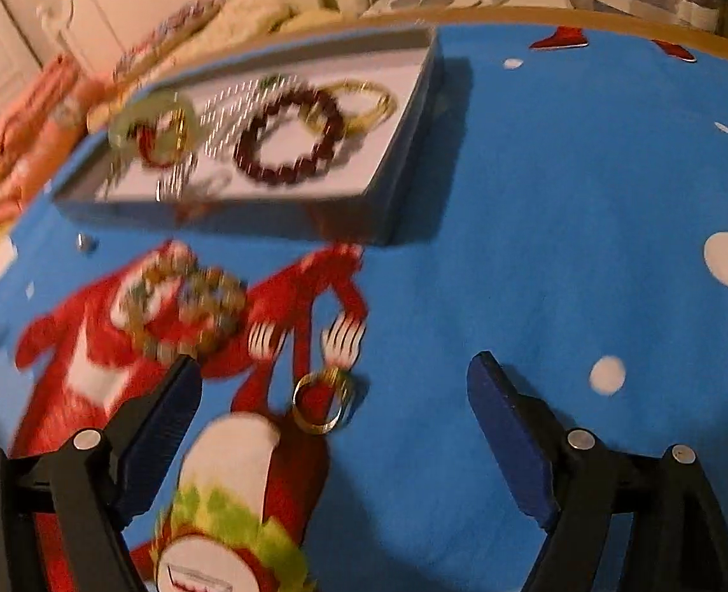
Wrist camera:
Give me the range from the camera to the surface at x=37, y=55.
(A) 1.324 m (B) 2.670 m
A
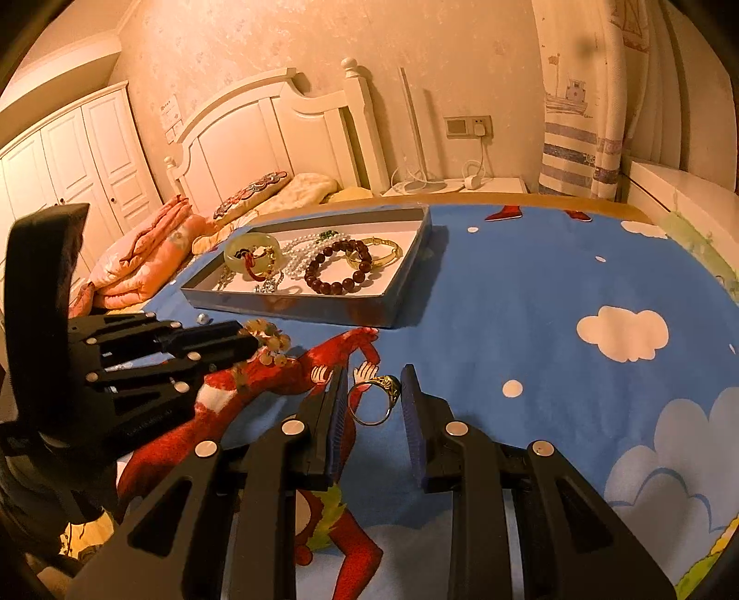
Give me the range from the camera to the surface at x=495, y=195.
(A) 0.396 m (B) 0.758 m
A
